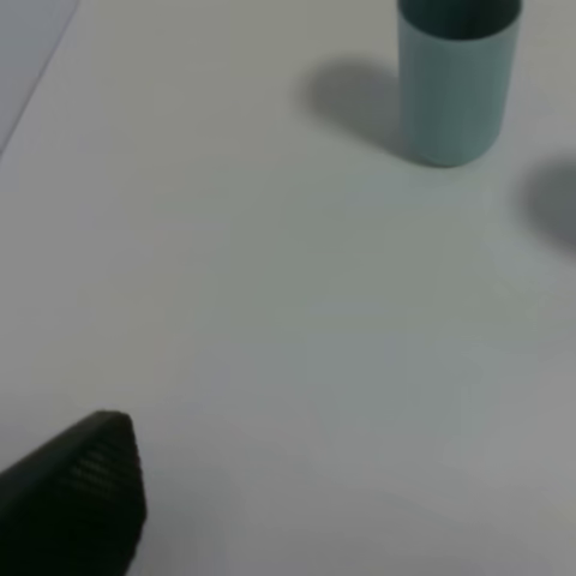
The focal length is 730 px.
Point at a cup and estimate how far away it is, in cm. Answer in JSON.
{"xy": [457, 42], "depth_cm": 35.6}
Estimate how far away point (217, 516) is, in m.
0.33
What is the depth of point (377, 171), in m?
0.44
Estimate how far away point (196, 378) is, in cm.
37.1
